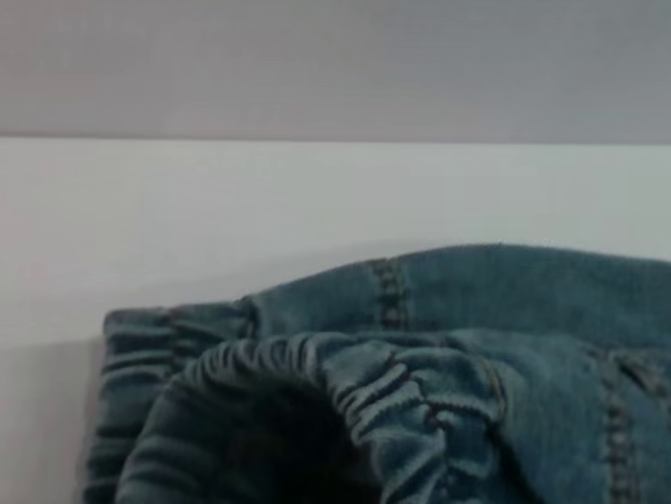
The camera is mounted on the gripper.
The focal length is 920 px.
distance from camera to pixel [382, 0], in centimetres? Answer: About 32.6 centimetres.
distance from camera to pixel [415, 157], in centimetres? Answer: About 37.7 centimetres.
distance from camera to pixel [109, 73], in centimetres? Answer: About 31.7 centimetres.
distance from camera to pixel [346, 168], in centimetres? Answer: About 36.1 centimetres.
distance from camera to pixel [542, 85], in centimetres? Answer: About 37.5 centimetres.
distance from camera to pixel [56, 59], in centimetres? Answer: About 30.7 centimetres.
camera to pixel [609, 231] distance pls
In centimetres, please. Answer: About 37.6 centimetres.
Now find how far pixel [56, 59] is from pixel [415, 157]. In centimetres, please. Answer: About 14.7 centimetres.
